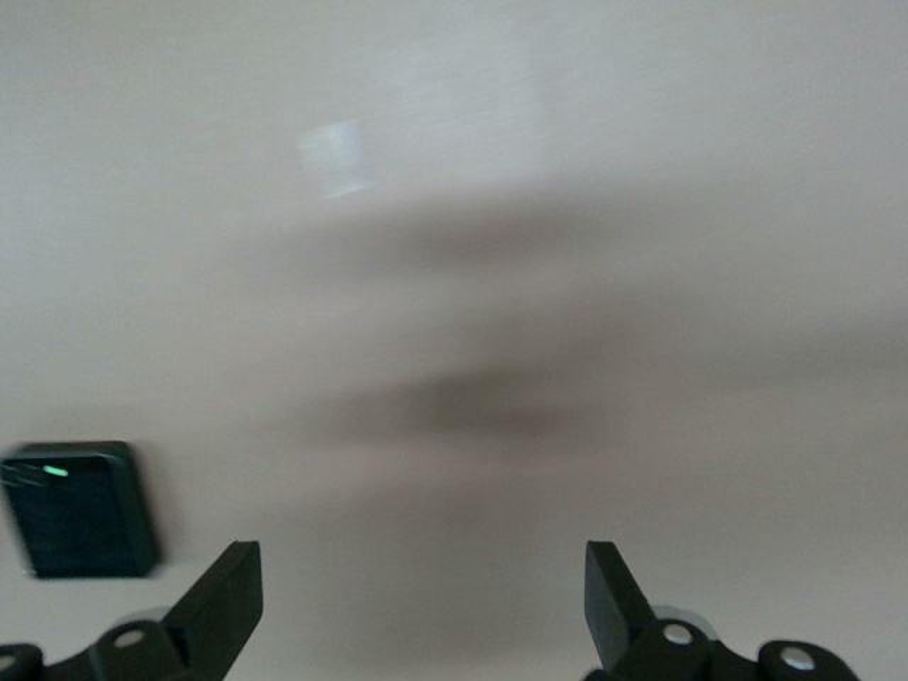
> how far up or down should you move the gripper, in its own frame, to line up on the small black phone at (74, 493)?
Down by 3.1 centimeters
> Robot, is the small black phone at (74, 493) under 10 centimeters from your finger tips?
Nope
